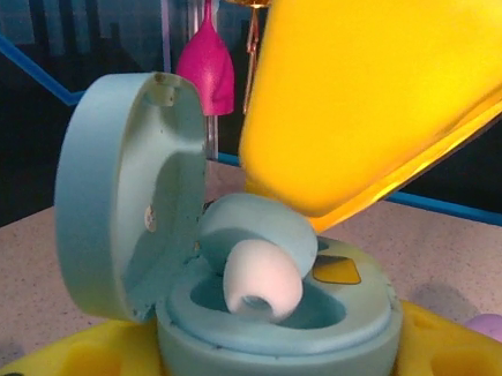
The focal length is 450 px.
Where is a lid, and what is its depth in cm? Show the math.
Position in the image: (133, 163)
Opposite edges: (130, 74), (130, 320)
Apparent size = 320 - 74 = 246 px
Real size ≈ 3.7 cm
Distance = focal length · real size / apparent size = 450 · 3.7 / 246 = 6.8 cm
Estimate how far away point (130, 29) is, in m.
0.72
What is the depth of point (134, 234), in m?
0.07
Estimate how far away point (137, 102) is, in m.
0.07
